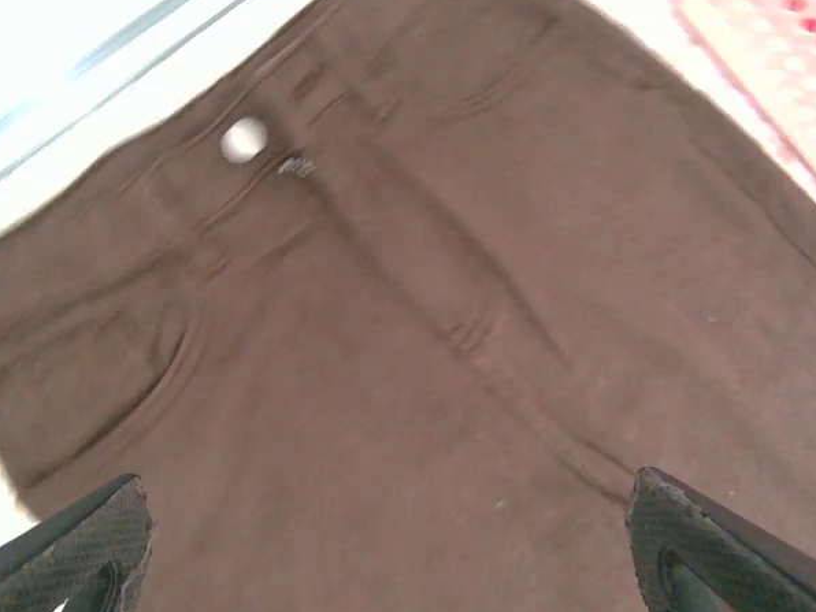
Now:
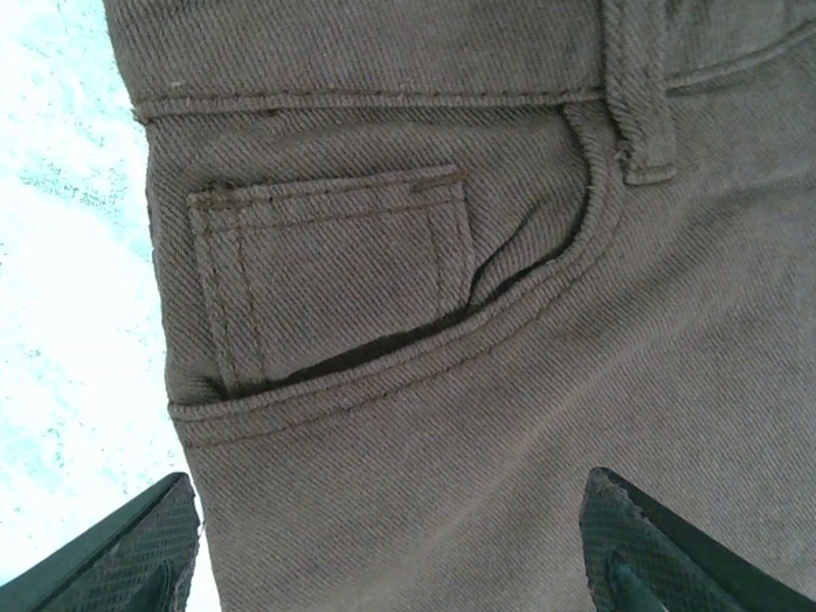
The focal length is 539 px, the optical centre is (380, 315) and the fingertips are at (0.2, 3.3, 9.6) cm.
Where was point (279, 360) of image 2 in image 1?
[66, 444]
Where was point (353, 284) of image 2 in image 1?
[86, 387]
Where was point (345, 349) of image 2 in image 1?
[100, 425]
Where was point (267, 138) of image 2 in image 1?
[11, 341]
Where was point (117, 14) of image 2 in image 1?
out of view
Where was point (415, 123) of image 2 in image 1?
[86, 301]
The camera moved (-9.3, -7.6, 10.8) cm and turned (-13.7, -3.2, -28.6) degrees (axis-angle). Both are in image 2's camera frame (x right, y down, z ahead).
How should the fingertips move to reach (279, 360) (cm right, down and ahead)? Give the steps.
Same point in image 1: (66, 444)
Lens distortion: small
Without the rotation = (66, 444) rotated by (13.7, 3.2, 28.6) degrees = (111, 163)
Shift in y = 163 - 360 = -197 px
Pixels from centre = 163 - 315 = -152 px
Depth = (focal length · move down - pixels from centre · move ahead) / shift = (539 · (-7.6) - (-152) · 10.8) / (-197) = (-4096.4 - (-1641.6)) / (-197) = -2454.8 / (-197) = 12.5 cm
Right of the camera = (x - centre x) · depth / focal length = (279 - 380) · 12.5 / 539 = -2.3 cm
Down from the camera = (y - centre y) · depth / focal length = (360 - 315) · 12.5 / 539 = 1.0 cm
From the fingertips = (right, down, depth) - fingertips = (-2.3, 1.0, 12.5) - (0.2, 3.3, 9.6) = (-2.5, -2.3, 2.9) cm
Would closing now pinch that exact spot? no
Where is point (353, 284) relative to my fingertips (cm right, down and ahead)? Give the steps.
Same point in image 1: (86, 387)
Lens distortion: small
Without the rotation = (86, 387) rotated by (13.7, 3.2, 28.6) degrees = (148, 120)
Shift in x = 148 - 353 = -205 px
Pixels from centre = 148 - 380 = -232 px
Depth = (focal length · move right - pixels from centre · move ahead) / shift = (539 · (-9.3) - (-232) · 10.8) / (-205) = (-5012.7 - (-2505.6)) / (-205) = -2507.1 / (-205) = 12.2 cm
Right of the camera = (x - centre x) · depth / focal length = (353 - 380) · 12.2 / 539 = -0.6 cm
Down from the camera = (y - centre y) · depth / focal length = (284 - 315) · 12.2 / 539 = -0.7 cm
From the fingertips = (right, down, depth) - fingertips = (-0.6, -0.7, 12.2) - (0.2, 3.3, 9.6) = (-0.8, -4.0, 2.6) cm
Would closing now pinch that exact spot? no
